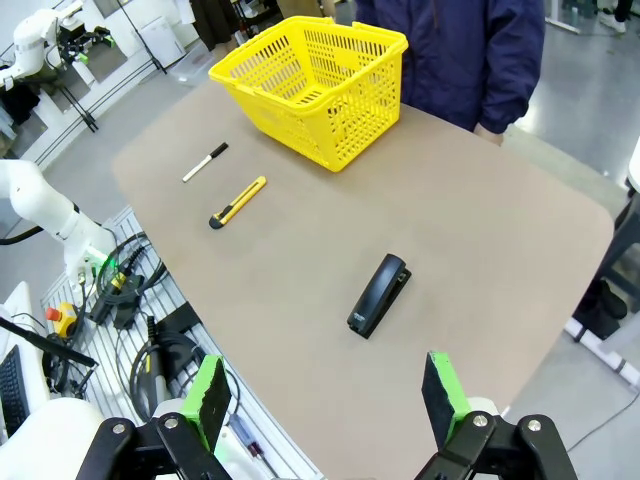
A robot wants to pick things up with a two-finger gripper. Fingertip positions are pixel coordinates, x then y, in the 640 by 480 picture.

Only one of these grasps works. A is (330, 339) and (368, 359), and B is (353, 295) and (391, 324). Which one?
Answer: B

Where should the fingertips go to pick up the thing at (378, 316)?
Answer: [[363, 284], [398, 308]]

